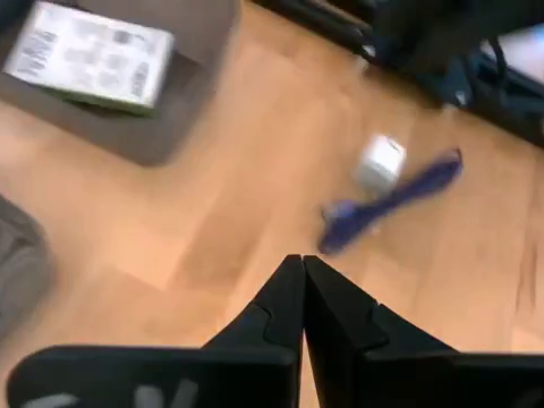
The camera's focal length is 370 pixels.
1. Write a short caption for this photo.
Gripper above a wooden surface with scattered items
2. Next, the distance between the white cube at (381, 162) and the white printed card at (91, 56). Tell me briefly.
It's about 260 millimetres.
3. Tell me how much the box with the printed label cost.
The photo doesn't show what the box cost, so I can't tell.
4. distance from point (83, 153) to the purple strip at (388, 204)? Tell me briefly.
I'd say 262 millimetres.
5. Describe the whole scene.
A black gripper reaches in from the bottom over a light wooden surface, where a bundled purple item lies next to a small white block. A grey container at the upper left holds a box with a white printed label, and part of another grey object shows at the left edge. Black equipment is visible at the upper right, and the image is rather blurry.
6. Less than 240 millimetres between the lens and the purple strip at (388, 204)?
no
